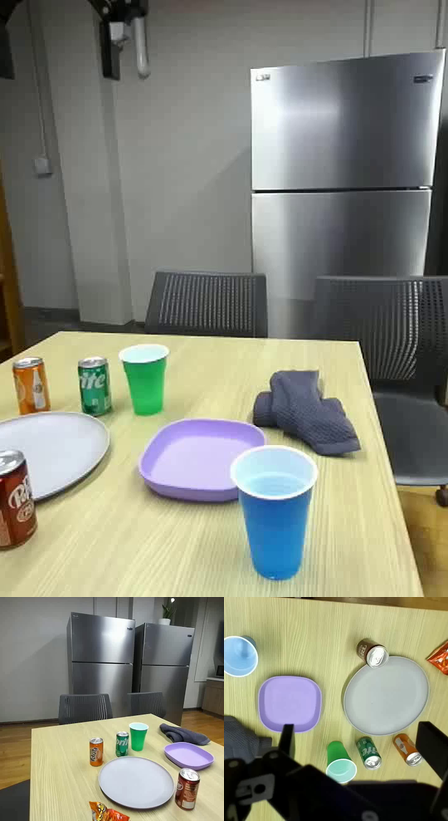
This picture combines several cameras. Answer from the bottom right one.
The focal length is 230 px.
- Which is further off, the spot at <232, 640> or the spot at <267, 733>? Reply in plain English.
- Farther: the spot at <267, 733>
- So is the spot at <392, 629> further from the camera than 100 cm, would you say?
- Nope.
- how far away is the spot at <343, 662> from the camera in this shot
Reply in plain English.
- The camera is 65.3 cm from the spot at <343, 662>.
